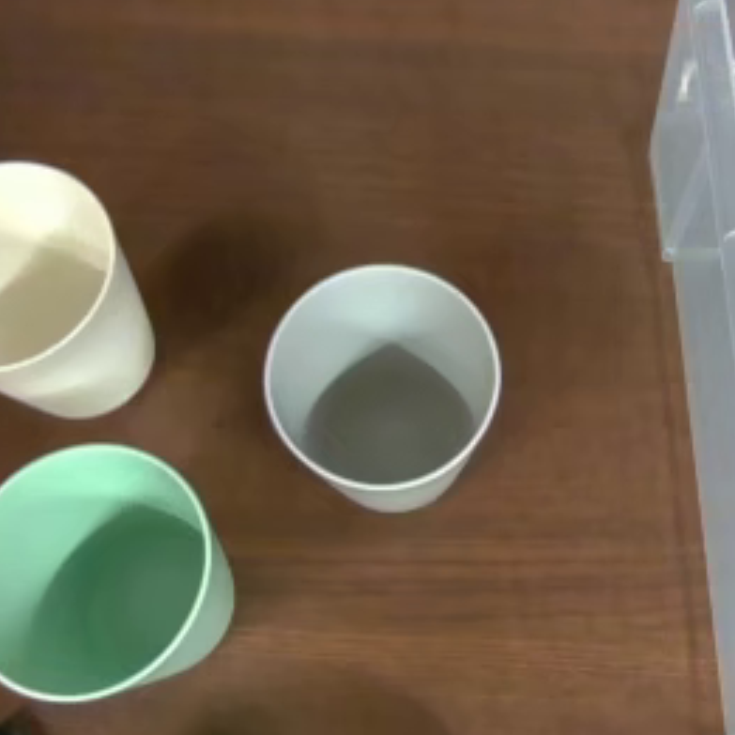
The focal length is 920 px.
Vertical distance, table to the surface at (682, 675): 0 millimeters
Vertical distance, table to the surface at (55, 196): 73 millimeters
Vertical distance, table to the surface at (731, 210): 134 millimeters
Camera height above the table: 363 millimeters
